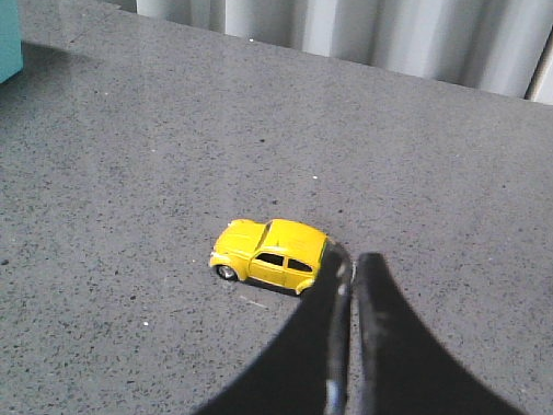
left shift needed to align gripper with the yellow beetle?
yes
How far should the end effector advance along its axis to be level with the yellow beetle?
0.239 m
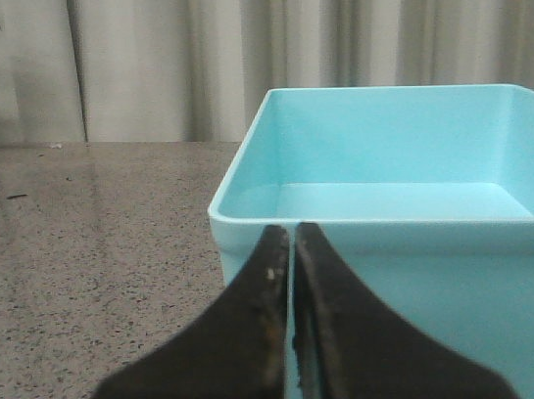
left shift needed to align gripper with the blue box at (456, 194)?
no
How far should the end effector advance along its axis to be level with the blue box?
0.310 m
